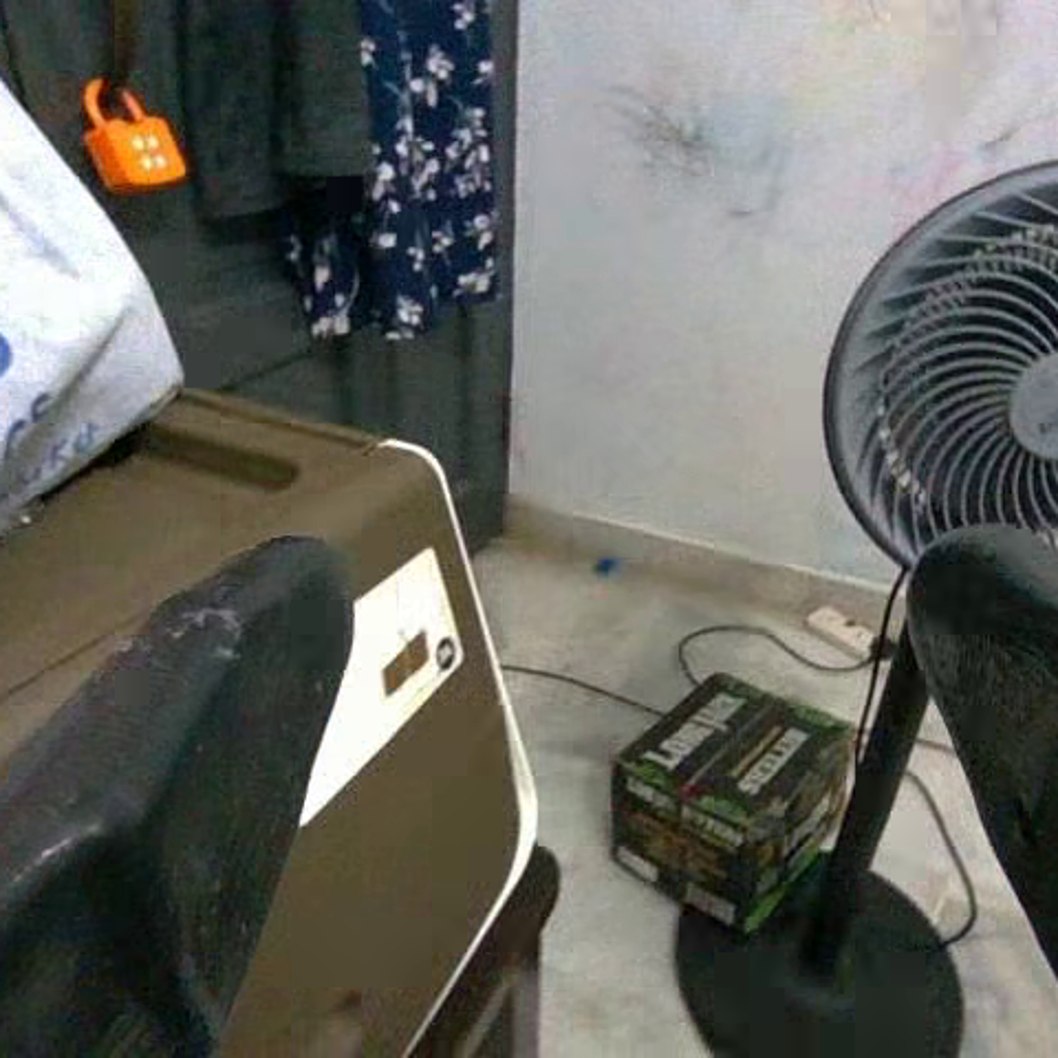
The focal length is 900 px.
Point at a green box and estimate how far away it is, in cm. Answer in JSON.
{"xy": [732, 801], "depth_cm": 89.8}
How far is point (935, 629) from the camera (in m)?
0.10
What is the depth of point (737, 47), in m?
1.13
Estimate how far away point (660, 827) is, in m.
0.93
